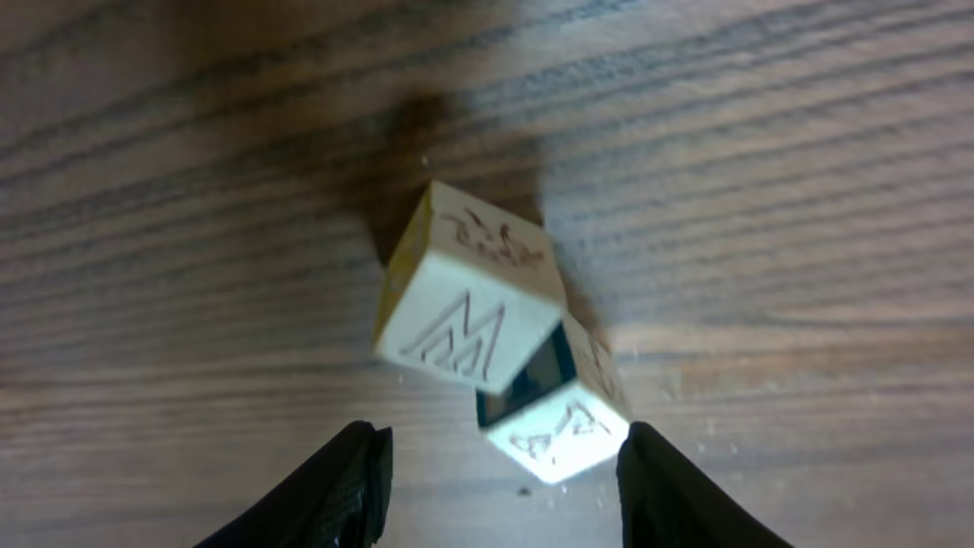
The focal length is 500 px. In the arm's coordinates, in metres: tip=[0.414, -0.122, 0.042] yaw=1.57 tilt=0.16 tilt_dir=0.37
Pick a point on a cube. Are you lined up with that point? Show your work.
Cube: pixel (472, 302)
Going straight down, the gripper lands at: (480, 385)
Offset right in the picture ≈ -0.002 m
Offset up in the picture ≈ 0.023 m
Picture right, in the arm's axes = (cos(yaw), sin(yaw)) = (cos(1.57), sin(1.57)) = (0.001, 1.000)
Picture up, in the arm's axes = (-sin(yaw), cos(yaw)) = (-1.000, 0.001)
Move = offset right × picture right + offset up × picture up = -0.002 × (0.001, 1.000) + 0.023 × (-1.000, 0.001) = (-0.023, -0.002) m
Target = tip + move = (0.414, -0.122) + (-0.023, -0.002) = (0.391, -0.124) m
Length of the move = √((-0.023)² + (-0.002)²) = 0.023 m
Lined up (within 0.02 m)? 0.023 ≥ 0.02, so no
